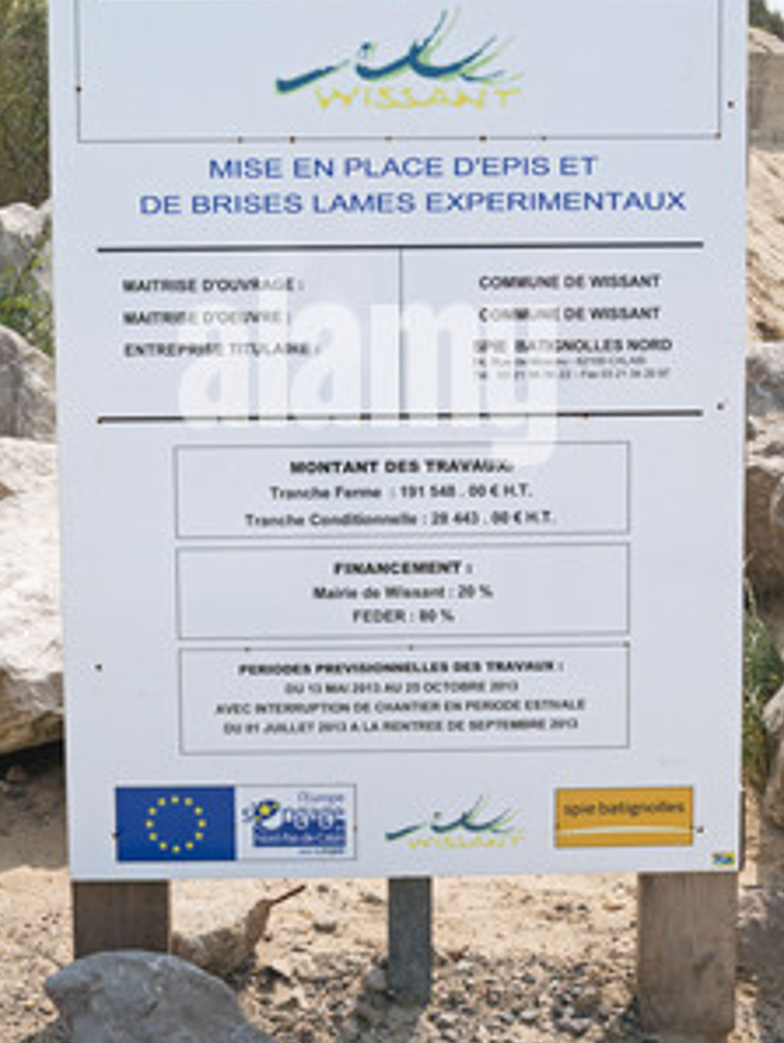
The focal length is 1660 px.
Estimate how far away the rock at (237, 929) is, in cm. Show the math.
Opposite edges: (172, 891), (304, 891)
True size ≈ 29.8 cm
Apparent size = 304 - 172 = 132 px
Depth = focal length * true size / apparent size = 1660 * 29.8 / 132 = 374.8 cm
